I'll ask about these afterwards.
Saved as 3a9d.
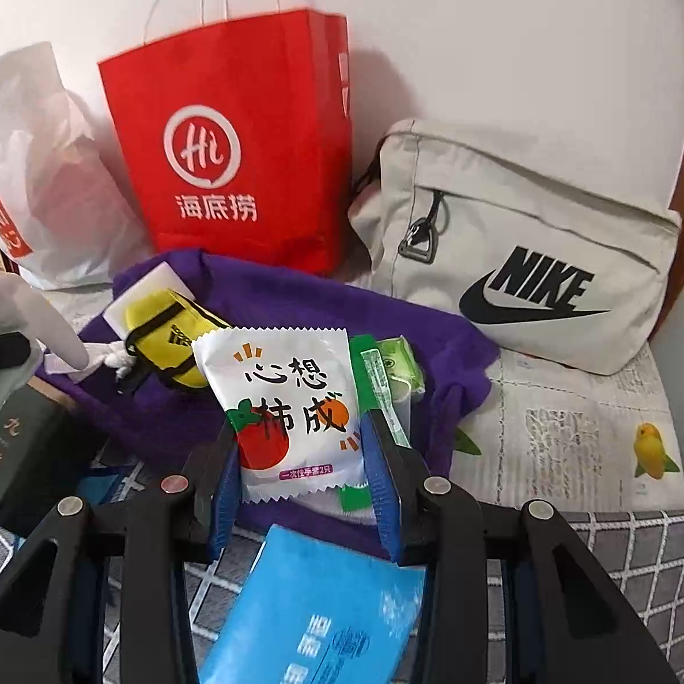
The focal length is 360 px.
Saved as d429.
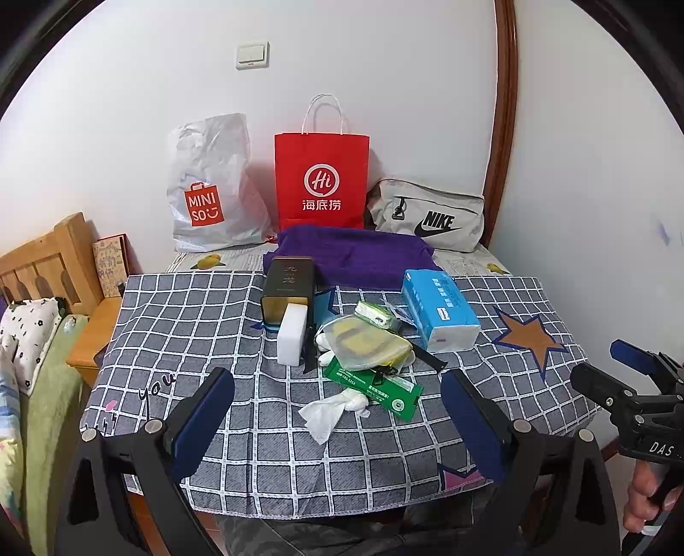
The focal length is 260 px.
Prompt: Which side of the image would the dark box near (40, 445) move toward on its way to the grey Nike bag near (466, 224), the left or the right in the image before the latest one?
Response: Right.

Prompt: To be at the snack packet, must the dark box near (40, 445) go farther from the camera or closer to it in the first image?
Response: Closer.

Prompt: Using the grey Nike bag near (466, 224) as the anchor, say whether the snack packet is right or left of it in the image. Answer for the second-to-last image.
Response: Left.

